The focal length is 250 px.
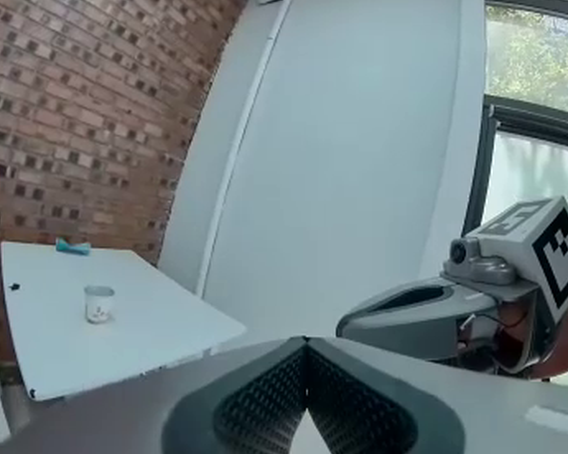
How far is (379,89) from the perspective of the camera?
0.83 m

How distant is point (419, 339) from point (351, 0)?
4.756 feet

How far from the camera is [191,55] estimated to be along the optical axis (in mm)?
1182

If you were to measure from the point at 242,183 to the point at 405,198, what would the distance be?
69.9cm

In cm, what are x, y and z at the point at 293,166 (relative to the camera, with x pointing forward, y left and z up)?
(98.8, -3.8, 24.4)

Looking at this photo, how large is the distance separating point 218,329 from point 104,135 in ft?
3.24

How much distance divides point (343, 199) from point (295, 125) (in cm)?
39.7

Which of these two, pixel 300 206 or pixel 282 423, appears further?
pixel 300 206

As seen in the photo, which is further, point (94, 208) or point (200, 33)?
point (200, 33)

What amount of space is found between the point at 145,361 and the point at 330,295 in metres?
0.60

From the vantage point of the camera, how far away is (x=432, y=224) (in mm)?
663

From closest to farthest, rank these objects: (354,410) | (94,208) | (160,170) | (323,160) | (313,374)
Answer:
(354,410), (313,374), (323,160), (94,208), (160,170)

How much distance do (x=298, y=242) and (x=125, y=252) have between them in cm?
84.9

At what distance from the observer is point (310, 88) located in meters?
0.99

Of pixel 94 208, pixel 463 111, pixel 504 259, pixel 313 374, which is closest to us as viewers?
pixel 313 374

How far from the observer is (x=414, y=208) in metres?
0.74

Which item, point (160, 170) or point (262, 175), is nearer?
point (262, 175)

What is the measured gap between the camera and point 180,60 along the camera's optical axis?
3.758 feet

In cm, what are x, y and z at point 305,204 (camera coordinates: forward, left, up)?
(94.5, -8.1, 8.5)

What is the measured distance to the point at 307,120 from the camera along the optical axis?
981mm

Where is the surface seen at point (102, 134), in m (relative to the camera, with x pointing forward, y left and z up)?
(0.970, 0.831, 0.414)

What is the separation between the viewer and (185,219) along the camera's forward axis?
131.2cm

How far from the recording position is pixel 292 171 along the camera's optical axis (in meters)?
0.99
